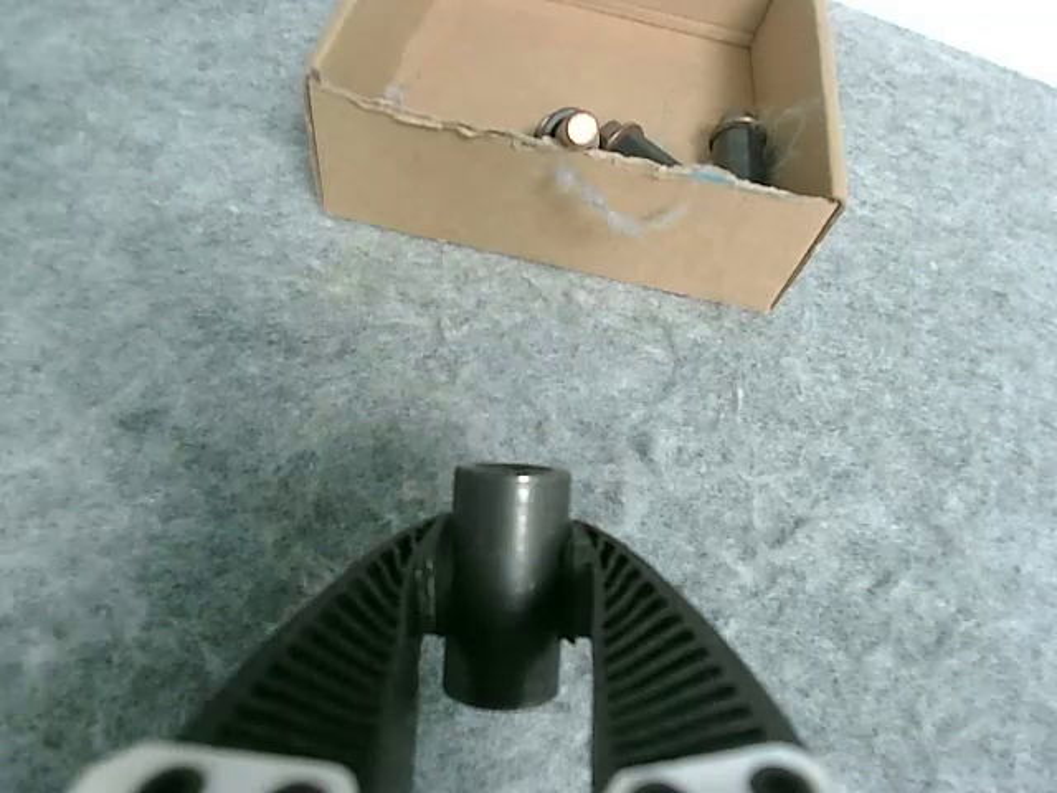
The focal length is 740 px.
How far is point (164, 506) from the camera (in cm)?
17.9
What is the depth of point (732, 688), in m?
0.088
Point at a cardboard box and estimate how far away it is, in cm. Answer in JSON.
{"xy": [431, 91], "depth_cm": 27.6}
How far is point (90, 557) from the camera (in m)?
0.170
